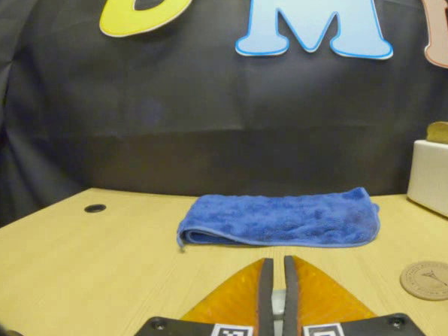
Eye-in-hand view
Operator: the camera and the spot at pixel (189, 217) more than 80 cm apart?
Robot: No
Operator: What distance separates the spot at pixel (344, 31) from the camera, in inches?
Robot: About 18 in.
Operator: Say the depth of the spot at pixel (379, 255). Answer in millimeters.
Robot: 305 mm, roughly.
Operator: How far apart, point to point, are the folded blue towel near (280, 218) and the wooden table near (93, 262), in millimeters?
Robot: It comes to 347 mm.
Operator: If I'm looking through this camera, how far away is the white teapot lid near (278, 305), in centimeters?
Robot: Maybe 9 cm.
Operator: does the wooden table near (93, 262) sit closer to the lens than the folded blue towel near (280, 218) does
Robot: Yes
